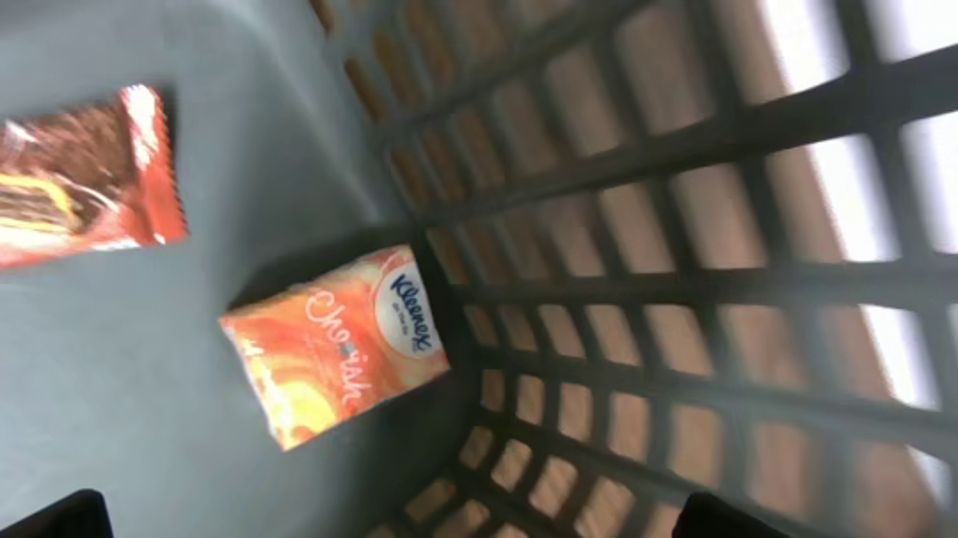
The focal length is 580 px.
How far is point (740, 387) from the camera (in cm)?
14.8
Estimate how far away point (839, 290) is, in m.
0.117
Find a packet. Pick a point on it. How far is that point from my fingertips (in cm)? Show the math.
Where the fingertips would meet: at (390, 524), depth ≈ 9.5 cm
Packet: at (338, 343), depth ≈ 21.1 cm
Ahead = object depth - fingertip depth = 21.1 - 9.5 = 11.6 cm
Right of the fingertips ≈ -2.0 cm
Down from the fingertips ≈ -2.5 cm
Total distance = √(ahead² + right² + down²) = √(11.6² + (-2.0)² + (-2.5)²) = 12.0 cm
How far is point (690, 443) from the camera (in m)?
0.165
